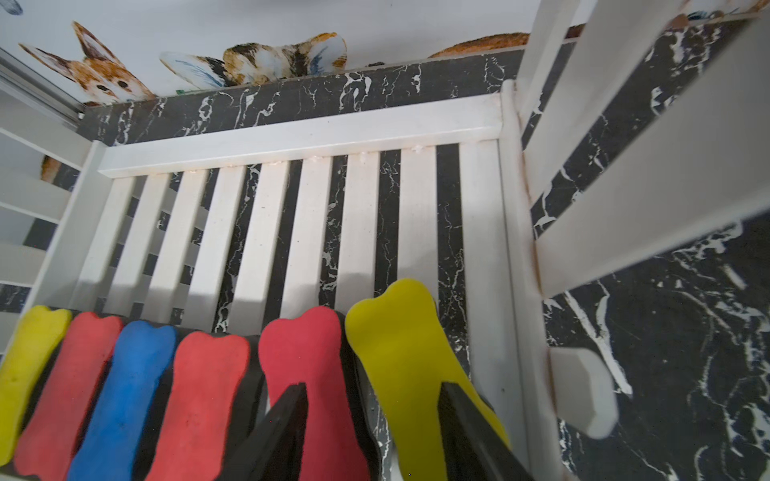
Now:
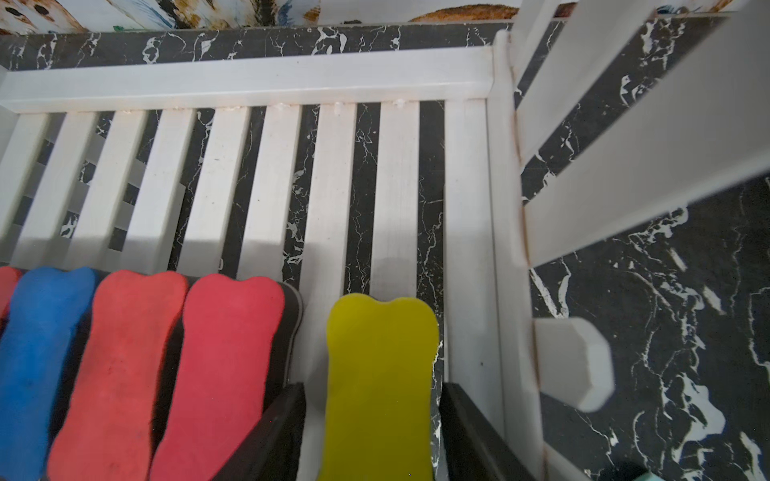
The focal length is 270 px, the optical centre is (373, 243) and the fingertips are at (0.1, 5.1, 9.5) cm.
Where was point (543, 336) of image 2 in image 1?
[556, 364]
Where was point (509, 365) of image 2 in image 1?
[528, 392]
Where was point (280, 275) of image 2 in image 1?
[317, 301]
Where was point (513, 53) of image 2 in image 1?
[519, 100]
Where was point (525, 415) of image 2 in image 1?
[543, 439]
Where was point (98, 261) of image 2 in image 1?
[172, 298]
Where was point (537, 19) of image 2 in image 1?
[538, 66]
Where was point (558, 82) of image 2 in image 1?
[559, 125]
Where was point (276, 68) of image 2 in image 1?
[309, 128]
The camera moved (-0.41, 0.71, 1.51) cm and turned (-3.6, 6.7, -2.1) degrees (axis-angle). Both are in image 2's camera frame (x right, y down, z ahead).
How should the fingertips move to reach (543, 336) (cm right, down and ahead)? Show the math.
Match in image 1: (556, 364)
Lens distortion: small
With the camera's turn undone = (556, 364) rotated by (3.6, -6.7, 2.1) degrees = (506, 342)
Shift in x = 506 - 543 = -37 px
Pixels from centre = 506 - 373 = 133 px
Depth = (focal length * move right - pixels from centre * move ahead) / shift = (270 * (-0.41) - 133 * 1.51) / (-37) = (-110.7 - 200.83) / (-37) = -311.53 / (-37) = 8.4 cm
Right of the camera ≈ 5.3 cm
Down from the camera ≈ 2.7 cm
From the fingertips = (right, down, depth) - fingertips = (5.3, 2.7, 8.4) - (0.1, 5.1, 9.5) = (5.2, -2.4, -1.1) cm
Would closing now pinch that exact spot? no
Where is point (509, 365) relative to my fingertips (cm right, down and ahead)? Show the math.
Match in image 1: (528, 392)
Lens distortion: small
With the camera's turn undone = (528, 392) rotated by (3.6, -6.7, 2.1) degrees = (480, 368)
Shift in x = 480 - 509 = -29 px
Pixels from centre = 480 - 373 = 107 px
Depth = (focal length * move right - pixels from centre * move ahead) / shift = (270 * (-0.41) - 107 * 1.51) / (-29) = (-110.7 - 161.57) / (-29) = -272.27 / (-29) = 9.4 cm
Right of the camera ≈ 4.8 cm
Down from the camera ≈ 4.0 cm
From the fingertips = (right, down, depth) - fingertips = (4.8, 4.0, 9.4) - (0.1, 5.1, 9.5) = (4.7, -1.1, -0.1) cm
Would closing now pinch that exact spot? maybe
